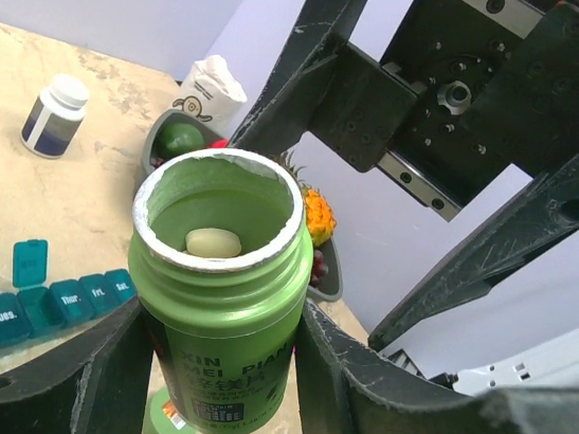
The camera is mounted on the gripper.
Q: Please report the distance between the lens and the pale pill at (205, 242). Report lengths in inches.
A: about 4.8 inches
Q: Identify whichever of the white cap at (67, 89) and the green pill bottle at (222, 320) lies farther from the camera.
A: the white cap
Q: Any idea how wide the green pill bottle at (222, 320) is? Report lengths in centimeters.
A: about 4.3 centimeters
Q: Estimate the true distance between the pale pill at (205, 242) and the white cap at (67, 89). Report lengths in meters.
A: about 0.402 meters
